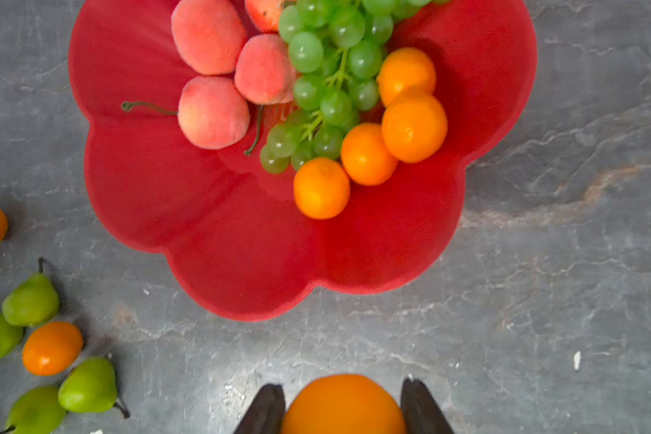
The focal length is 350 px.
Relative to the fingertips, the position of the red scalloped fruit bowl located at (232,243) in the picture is higher.
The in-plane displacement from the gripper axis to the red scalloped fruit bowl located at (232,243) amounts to 6.6 cm to the left and 2.2 cm down.
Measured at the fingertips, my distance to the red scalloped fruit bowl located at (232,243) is 12.8 cm.
